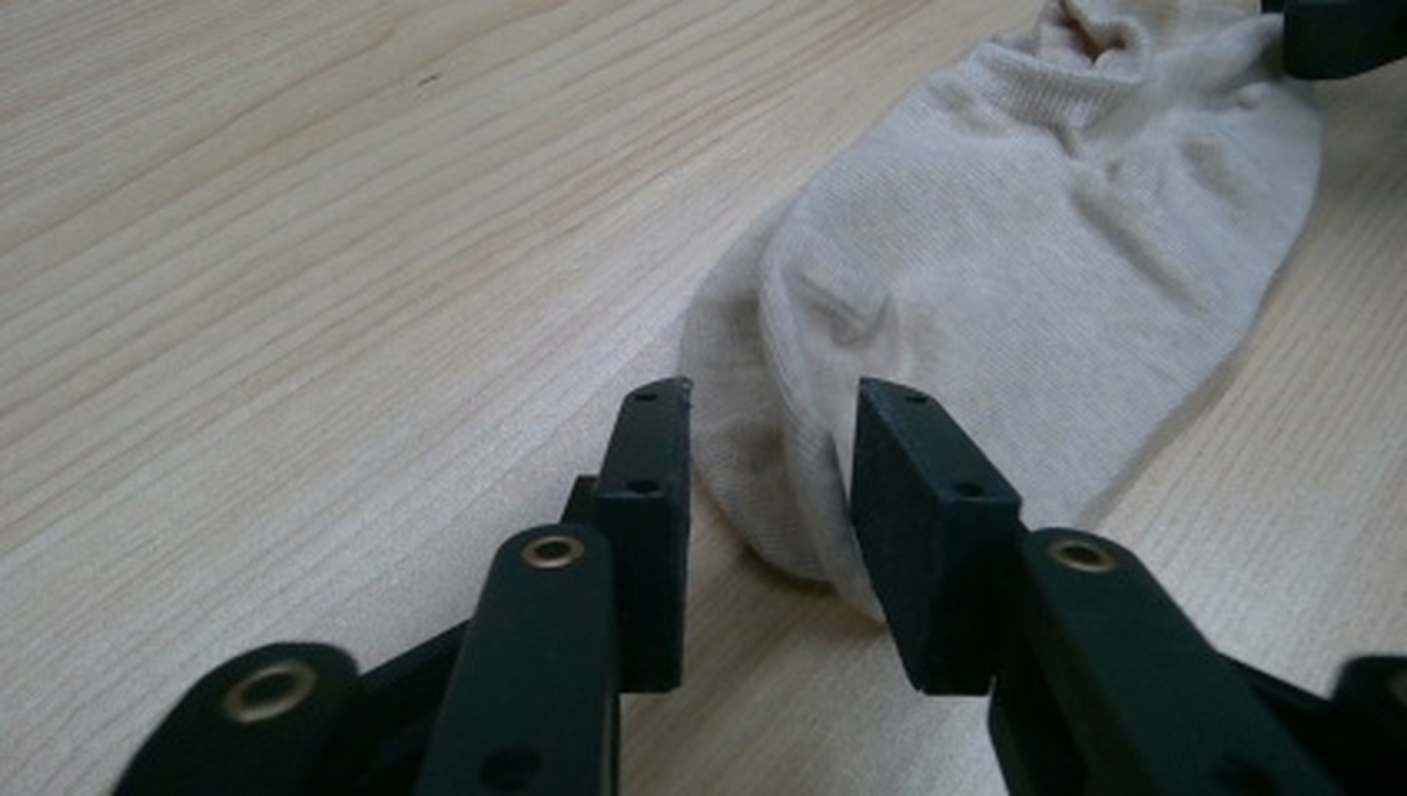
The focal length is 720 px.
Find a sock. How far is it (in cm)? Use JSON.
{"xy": [1023, 257], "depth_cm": 15.1}
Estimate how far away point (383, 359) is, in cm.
14.2
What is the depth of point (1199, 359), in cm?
14.1
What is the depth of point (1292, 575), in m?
0.132
